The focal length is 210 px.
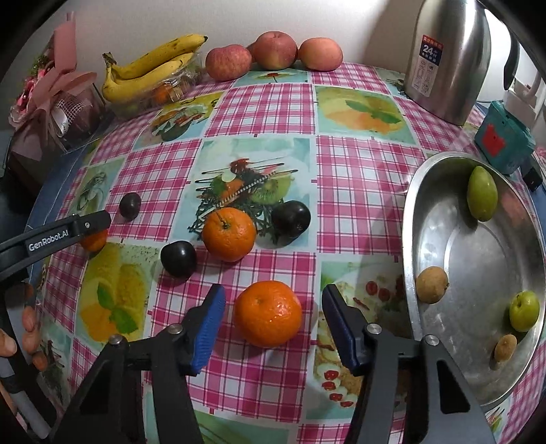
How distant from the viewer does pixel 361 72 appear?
0.261 meters

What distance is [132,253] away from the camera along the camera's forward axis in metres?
0.165

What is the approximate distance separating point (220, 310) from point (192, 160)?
0.535 ft

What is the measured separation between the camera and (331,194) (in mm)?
164

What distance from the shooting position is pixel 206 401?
0.109m

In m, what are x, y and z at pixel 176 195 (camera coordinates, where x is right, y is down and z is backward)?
(-0.092, -0.037, -0.185)

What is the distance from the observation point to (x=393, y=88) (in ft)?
0.769

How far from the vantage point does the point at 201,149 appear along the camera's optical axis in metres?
0.205

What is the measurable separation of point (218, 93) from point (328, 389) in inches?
14.60

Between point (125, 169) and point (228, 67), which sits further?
point (228, 67)

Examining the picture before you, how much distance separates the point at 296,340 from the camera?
12.4cm

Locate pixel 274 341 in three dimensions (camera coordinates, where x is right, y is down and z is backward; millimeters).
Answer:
(1, 58, -103)

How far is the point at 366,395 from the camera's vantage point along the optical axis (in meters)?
0.043

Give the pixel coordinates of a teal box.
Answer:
[501, 140]

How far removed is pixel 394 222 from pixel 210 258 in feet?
0.486

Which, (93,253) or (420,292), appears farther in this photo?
(93,253)

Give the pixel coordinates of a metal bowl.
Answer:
[478,273]

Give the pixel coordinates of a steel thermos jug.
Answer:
(446, 61)

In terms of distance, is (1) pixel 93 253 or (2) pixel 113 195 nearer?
(1) pixel 93 253

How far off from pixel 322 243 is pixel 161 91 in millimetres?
345
